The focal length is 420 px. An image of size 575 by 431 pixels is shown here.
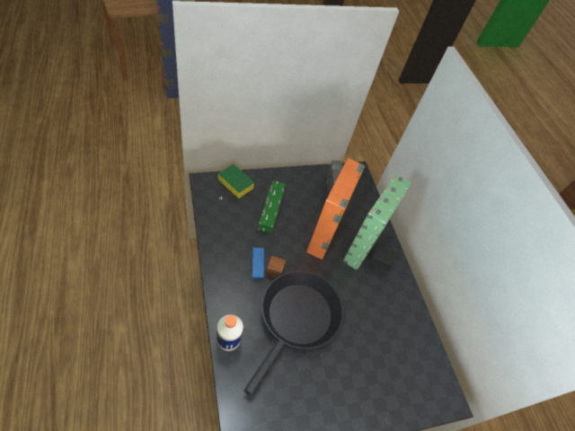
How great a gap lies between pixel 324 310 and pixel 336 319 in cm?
5.0

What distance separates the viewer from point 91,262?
80.23 inches

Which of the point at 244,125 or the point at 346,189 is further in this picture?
the point at 244,125

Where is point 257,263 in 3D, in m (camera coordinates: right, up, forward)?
(-0.094, -0.150, 1.324)

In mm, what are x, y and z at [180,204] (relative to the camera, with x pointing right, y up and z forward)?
(-585, 61, 2309)

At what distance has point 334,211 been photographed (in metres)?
1.19

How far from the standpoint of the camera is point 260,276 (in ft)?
4.27

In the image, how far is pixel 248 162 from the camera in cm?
180.7

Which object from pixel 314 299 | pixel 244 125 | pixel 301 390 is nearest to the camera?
pixel 301 390

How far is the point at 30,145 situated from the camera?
238.1 centimetres

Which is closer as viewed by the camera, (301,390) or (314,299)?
(301,390)

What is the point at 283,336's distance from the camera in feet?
4.00

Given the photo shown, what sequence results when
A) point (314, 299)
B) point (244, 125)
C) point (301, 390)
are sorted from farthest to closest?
point (244, 125) > point (314, 299) > point (301, 390)

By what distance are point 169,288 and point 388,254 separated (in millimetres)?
1118

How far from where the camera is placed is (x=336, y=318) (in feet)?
4.10

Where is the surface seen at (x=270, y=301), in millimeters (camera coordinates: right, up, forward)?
(-50, -257, 1269)

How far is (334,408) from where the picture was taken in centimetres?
113.1

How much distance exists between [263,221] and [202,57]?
0.56 meters

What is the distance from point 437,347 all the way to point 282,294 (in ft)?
1.61

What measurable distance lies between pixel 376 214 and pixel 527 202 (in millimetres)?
375

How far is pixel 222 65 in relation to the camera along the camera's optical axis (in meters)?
1.39

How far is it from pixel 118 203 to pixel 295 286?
134.8 cm
